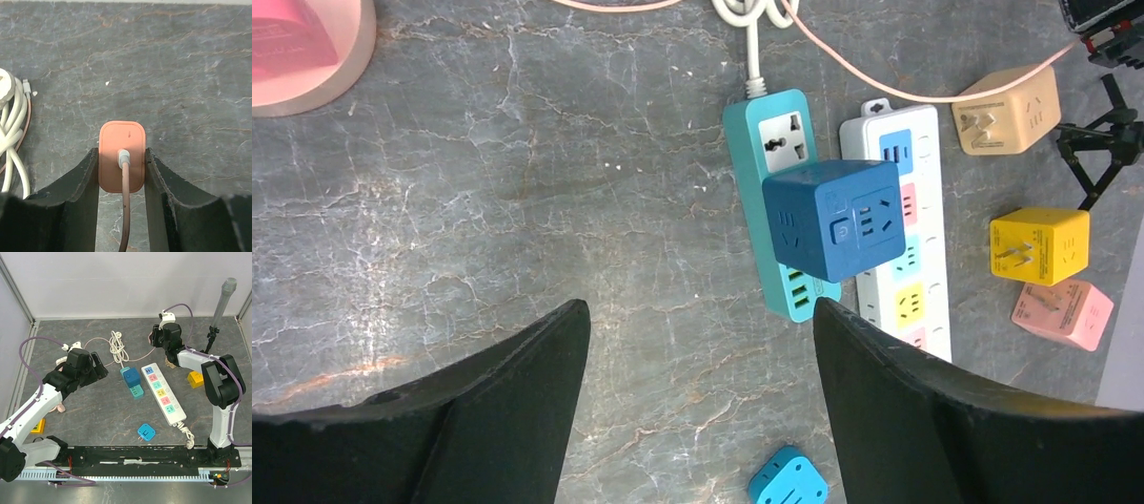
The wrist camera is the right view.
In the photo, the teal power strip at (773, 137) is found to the right of the gripper.
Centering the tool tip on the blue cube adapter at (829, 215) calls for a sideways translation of 7.1cm to the right.
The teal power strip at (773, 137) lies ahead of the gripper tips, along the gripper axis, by 16.4cm.
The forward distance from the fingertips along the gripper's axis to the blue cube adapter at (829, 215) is 9.3cm.
